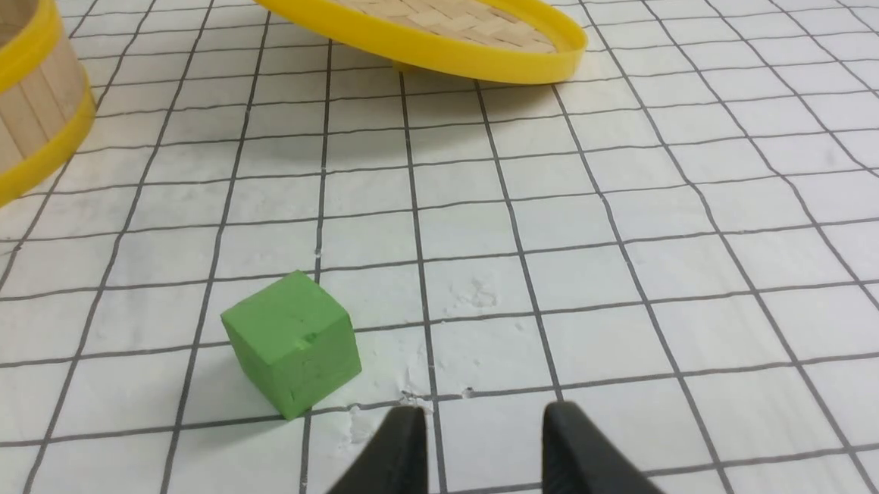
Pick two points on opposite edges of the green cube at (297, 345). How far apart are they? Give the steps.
Physical span ≈ 4.6 cm
Edge pixels: (261, 291), (330, 393)
Apparent span = √((330 - 261)² + (393 - 291)²) = 123 px
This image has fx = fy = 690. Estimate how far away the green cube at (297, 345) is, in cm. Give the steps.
Distance = focal length · physical span / apparent span = 690 · 4.6 / 123 = 25.8 cm
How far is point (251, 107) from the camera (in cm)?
43.0
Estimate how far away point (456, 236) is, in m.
0.331
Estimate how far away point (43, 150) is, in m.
0.378
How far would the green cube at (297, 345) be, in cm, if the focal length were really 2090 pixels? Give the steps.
Distance = focal length · physical span / apparent span = 2090 · 4.6 / 123 = 78.2 cm
